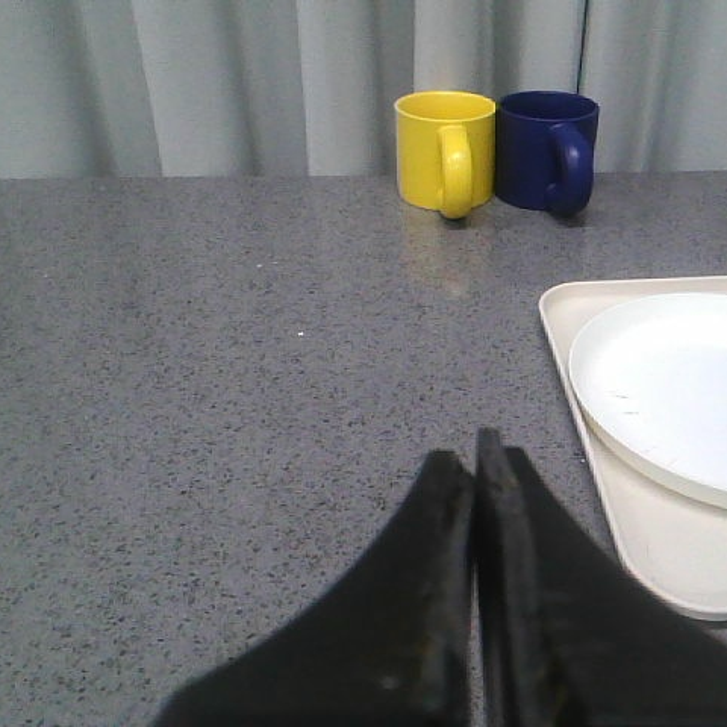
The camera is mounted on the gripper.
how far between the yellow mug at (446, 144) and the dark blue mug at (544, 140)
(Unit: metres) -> ~0.081 meters
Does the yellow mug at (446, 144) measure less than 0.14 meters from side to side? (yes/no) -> yes
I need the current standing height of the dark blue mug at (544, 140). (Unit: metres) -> ~0.080 meters
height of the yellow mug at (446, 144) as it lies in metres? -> ~0.079 meters
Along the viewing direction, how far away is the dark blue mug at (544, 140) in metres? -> ~0.607 meters
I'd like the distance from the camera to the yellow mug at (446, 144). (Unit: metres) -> ~0.592 meters
